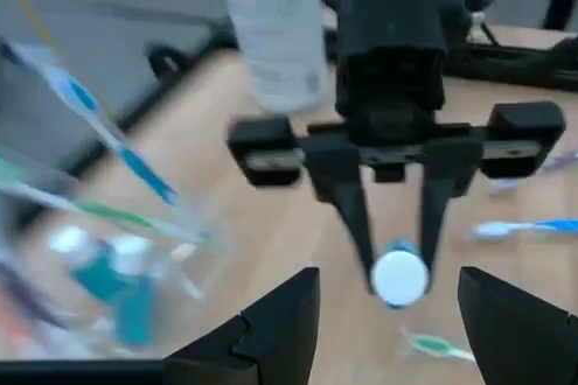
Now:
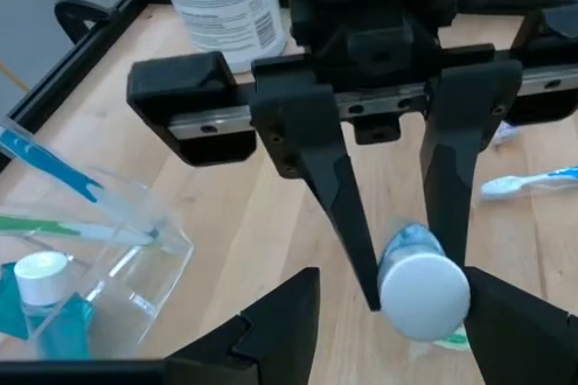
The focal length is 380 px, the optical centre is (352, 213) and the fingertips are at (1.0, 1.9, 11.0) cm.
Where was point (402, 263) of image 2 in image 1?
[386, 257]
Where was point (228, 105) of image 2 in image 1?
[286, 148]
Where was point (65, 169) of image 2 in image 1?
[157, 177]
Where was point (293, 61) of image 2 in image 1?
[335, 124]
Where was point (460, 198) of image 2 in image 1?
[434, 224]
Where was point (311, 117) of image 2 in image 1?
[342, 162]
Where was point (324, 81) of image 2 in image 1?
[353, 139]
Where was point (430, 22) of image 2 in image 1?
[426, 107]
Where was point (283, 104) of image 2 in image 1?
[325, 153]
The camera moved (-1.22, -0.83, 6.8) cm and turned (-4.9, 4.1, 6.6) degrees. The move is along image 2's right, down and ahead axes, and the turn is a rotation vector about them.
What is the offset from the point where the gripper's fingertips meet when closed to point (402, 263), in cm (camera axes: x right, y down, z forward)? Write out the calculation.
Same point in image 1: (386, 257)
Lens distortion: small
Without the rotation = (386, 257) rotated by (4.9, -4.1, -6.6) degrees = (362, 222)
Shift in y = 222 - 263 = -41 px
Pixels from centre = 222 - 213 = 9 px
Depth = (focal length × move down - pixels from centre × move ahead) / shift = (380 × (-0.83) - 9 × 6.8) / (-41) = (-315.4 - 61.2) / (-41) = -376.6 / (-41) = 9.2 cm
Right of the camera = (x - centre x) × depth / focal length = (402 - 352) × 9.2 / 380 = 1.2 cm
Down from the camera = (y - centre y) × depth / focal length = (263 - 213) × 9.2 / 380 = 1.2 cm
Offset = (right, down, depth) - fingertips = (1.2, 1.2, 9.2) - (1.0, 1.9, 11.0) = (0.2, -0.7, -1.8) cm
If I closed now, would that point be between the fingertips? maybe
